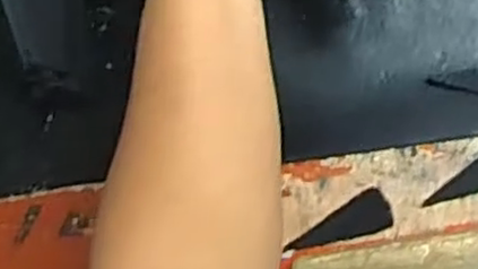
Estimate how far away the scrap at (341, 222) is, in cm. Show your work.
Edges: (284, 250), (386, 200)
Real span ≈ 7.4 cm
Span in pixels = sqrt((386 - 284)^2 + (250 - 200)^2) = 114 px
Focal length ≈ 780 px
Depth = focal length * real span / span in pixels = 780 * 7.4 / 114 = 50.6 cm
